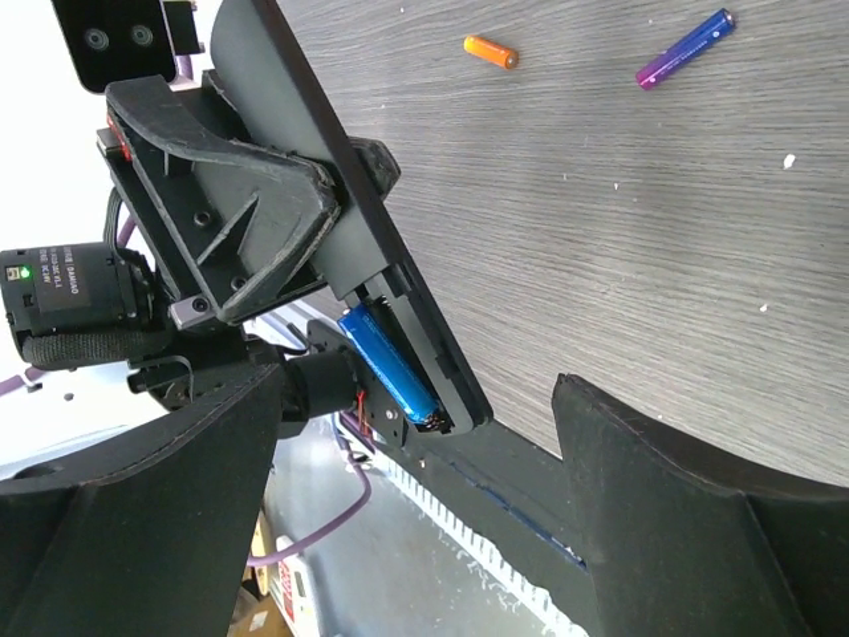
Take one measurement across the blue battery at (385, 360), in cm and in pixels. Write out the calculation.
Real size ≈ 4.3 cm
Opposite edges: (348, 310), (429, 419)
Size in the image = √((429 − 348)² + (419 − 310)²) = 136 px
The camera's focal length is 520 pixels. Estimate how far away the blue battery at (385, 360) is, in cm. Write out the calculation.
Depth = focal length × real size ÷ size in the image = 520 × 4.3 ÷ 136 = 16.4 cm
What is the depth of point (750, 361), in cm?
23.3
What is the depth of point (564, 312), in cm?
31.4
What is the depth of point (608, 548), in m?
0.104
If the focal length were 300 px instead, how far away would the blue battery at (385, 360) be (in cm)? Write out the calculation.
Depth = focal length × real size ÷ size in the image = 300 × 4.3 ÷ 136 = 9.5 cm
